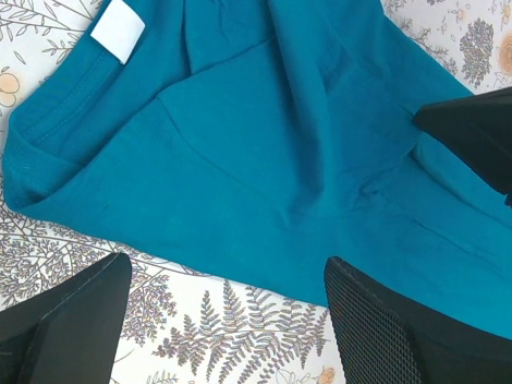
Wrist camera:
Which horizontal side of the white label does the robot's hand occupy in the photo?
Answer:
Right
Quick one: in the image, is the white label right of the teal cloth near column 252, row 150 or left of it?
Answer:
Left
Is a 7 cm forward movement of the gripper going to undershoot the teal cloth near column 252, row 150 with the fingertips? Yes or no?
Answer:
Yes
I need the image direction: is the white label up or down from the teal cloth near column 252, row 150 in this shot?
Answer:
Up
